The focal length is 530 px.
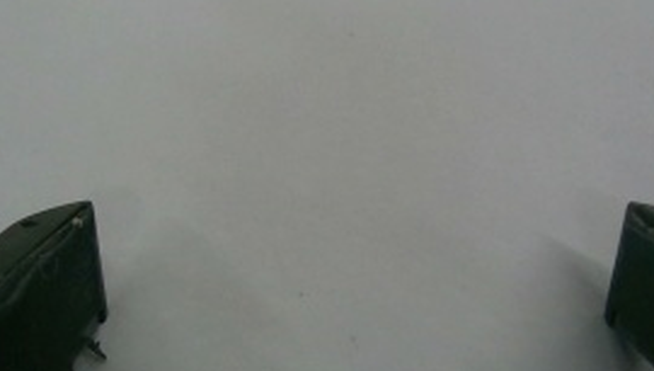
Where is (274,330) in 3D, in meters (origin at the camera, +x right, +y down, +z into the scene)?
(-0.010, 0.027, 0.098)

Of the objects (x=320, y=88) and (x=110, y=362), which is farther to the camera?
(x=320, y=88)

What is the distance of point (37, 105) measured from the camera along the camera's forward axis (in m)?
0.12

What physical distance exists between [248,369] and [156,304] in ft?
0.07

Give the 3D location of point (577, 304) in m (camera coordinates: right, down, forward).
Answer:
(0.048, 0.023, 0.103)

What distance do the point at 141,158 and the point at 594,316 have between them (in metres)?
0.10

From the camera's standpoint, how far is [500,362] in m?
0.10

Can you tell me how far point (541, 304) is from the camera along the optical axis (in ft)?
0.34

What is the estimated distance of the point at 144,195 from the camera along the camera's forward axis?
0.360ft

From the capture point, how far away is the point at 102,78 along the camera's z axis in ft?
0.40

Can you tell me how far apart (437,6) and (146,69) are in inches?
2.94

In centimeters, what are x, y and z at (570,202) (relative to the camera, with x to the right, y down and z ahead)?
(5.1, 0.4, 11.3)

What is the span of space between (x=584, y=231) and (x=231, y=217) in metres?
0.07

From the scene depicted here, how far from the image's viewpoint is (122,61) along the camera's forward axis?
0.12m

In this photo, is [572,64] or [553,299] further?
[572,64]

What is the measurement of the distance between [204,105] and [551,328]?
0.09 meters

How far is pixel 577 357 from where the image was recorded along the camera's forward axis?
0.10 meters

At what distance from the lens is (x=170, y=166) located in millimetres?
113

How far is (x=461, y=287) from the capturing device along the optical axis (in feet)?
0.34
